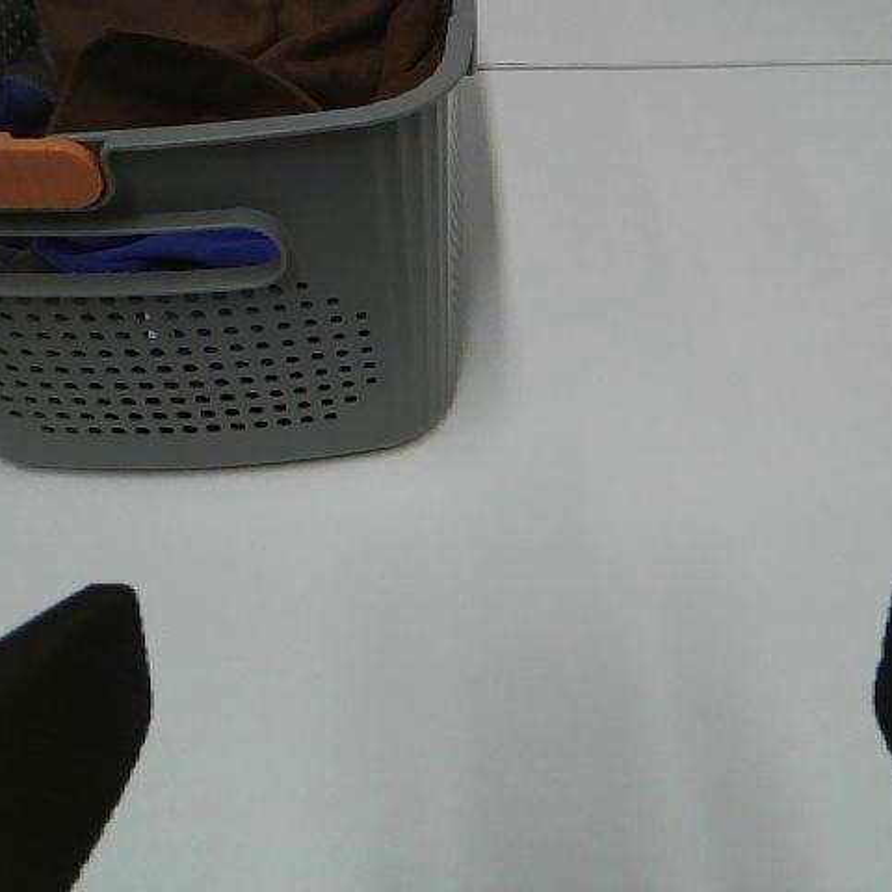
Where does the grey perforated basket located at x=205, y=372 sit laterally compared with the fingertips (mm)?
Roughly 126 millimetres to the left for the grey perforated basket located at x=205, y=372.
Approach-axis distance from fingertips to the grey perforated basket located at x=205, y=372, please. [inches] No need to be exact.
Roughly 10 inches ahead of the tips.
